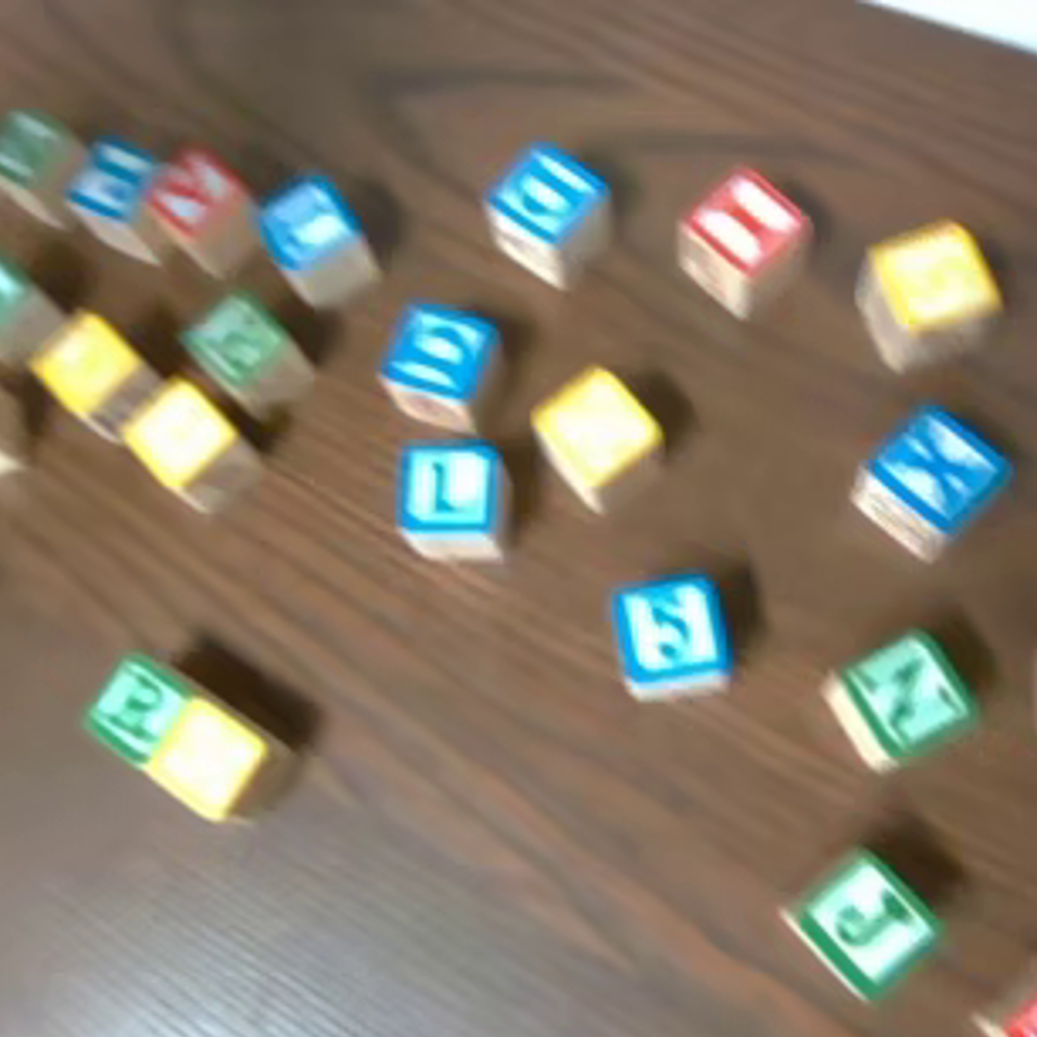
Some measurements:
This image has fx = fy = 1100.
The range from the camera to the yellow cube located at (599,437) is 0.354 meters.
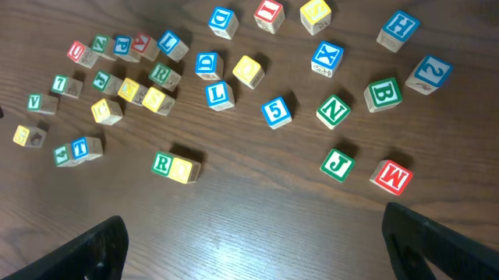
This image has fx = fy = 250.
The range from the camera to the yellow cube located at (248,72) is 0.338 meters.
